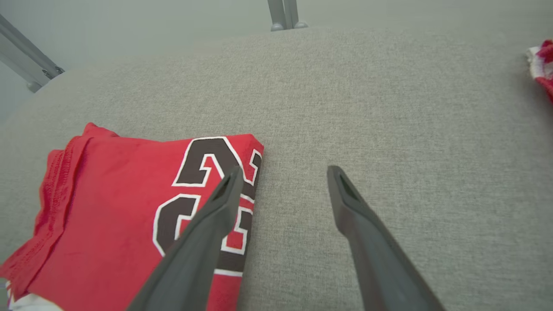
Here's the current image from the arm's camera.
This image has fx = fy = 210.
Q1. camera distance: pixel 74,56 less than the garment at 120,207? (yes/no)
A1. No

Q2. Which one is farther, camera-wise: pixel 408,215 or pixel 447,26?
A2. Pixel 447,26

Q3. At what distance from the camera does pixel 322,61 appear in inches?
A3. About 9.8 inches

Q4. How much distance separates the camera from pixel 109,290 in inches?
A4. About 5.3 inches

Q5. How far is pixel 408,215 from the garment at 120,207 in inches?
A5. About 8.1 inches

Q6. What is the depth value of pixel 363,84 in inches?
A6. About 8.4 inches

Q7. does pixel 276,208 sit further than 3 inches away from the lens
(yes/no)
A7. Yes

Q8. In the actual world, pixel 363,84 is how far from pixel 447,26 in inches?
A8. About 6.0 inches

